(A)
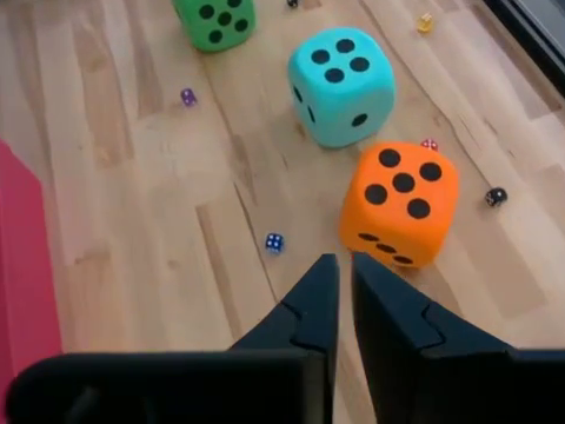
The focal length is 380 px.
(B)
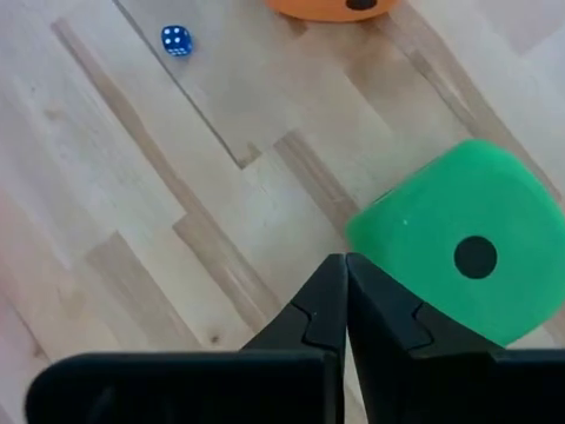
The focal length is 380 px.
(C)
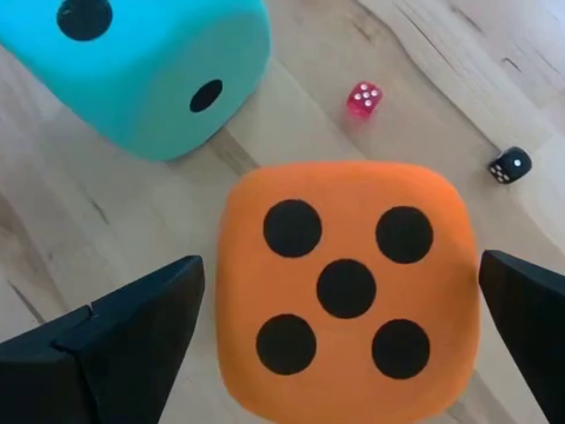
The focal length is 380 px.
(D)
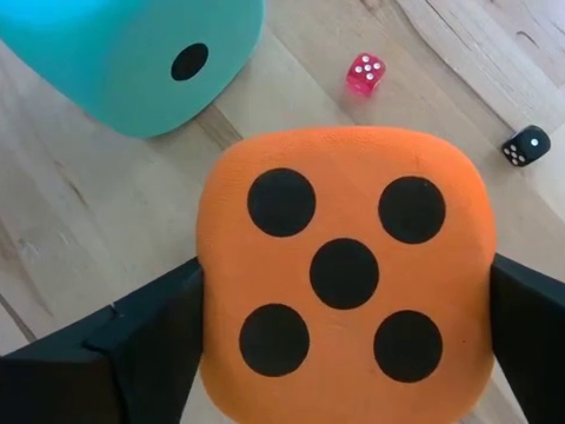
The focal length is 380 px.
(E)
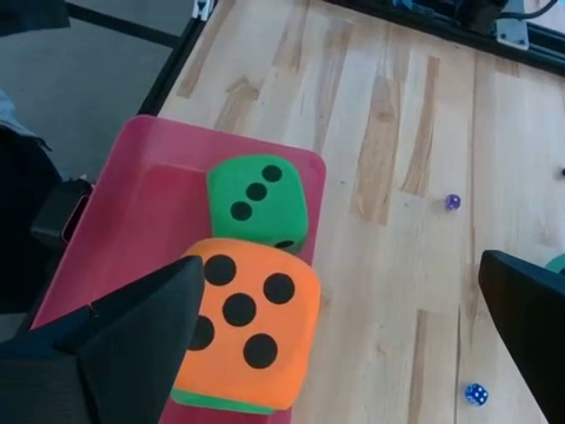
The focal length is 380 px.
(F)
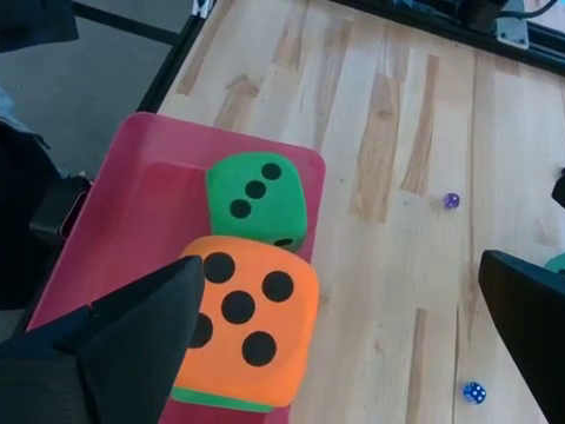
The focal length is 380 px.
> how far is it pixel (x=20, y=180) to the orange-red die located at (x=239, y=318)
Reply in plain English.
That's roughly 46.3 cm.
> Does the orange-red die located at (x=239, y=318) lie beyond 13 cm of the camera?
Yes.
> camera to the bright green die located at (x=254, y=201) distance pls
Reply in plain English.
Looks like 31.1 cm.
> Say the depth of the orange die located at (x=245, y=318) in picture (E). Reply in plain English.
19.7 cm, roughly.
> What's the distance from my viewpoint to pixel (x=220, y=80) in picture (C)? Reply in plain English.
I'd estimate 16.1 cm.
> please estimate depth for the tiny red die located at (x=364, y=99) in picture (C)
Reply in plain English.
18.3 cm, roughly.
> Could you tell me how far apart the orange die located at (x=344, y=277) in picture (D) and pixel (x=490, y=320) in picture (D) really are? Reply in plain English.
I'd say 3.8 cm.
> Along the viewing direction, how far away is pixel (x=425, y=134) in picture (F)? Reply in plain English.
The camera is 46.6 cm from pixel (x=425, y=134) in picture (F).
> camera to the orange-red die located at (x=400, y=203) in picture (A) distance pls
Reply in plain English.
Its depth is about 27.5 cm.
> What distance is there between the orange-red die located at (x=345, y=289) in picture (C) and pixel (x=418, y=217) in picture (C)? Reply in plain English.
Straight line: 3.0 cm.
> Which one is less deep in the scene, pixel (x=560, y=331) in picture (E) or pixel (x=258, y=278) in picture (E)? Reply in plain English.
Closer: pixel (x=560, y=331) in picture (E)
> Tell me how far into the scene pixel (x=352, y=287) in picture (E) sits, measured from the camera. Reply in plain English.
Looks like 37.6 cm.
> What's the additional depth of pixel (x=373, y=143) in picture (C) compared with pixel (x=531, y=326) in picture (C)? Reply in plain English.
Looks like 11.1 cm.
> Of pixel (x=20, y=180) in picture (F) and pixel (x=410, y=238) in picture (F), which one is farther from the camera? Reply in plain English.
Pixel (x=20, y=180) in picture (F) is further.
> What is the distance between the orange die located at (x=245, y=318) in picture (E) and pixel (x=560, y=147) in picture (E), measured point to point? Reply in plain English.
The distance is about 50.7 cm.
